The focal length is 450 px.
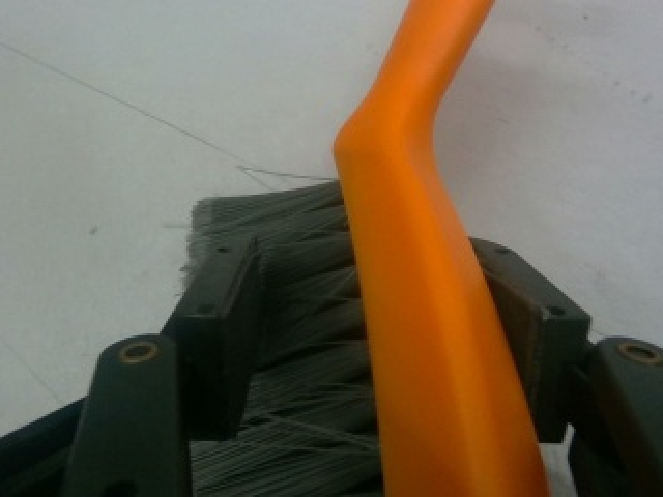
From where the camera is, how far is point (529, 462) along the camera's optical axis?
65 mm

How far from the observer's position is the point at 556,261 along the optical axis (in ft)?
0.386

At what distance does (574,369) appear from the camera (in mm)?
70

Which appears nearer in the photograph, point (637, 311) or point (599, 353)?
point (599, 353)

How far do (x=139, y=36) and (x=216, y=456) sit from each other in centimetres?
18.1

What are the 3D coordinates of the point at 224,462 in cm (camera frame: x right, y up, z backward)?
(-2.2, -4.5, -9.3)

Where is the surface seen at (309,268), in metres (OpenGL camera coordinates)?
(-0.005, -0.005, -0.111)

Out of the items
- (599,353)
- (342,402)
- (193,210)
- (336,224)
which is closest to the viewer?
(599,353)

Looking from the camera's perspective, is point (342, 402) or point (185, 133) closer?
point (342, 402)

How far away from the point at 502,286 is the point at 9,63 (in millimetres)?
242

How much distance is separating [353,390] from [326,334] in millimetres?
13

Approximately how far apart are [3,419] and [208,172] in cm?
9.7

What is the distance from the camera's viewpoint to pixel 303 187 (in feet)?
0.443

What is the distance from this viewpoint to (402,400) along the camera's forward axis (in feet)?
0.234

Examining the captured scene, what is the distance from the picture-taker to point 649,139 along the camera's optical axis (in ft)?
0.414

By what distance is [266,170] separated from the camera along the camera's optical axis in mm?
149

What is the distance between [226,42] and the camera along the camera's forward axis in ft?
0.592

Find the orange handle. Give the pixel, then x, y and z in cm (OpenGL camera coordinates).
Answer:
[417,280], at (1.5, -0.6, -7.8)
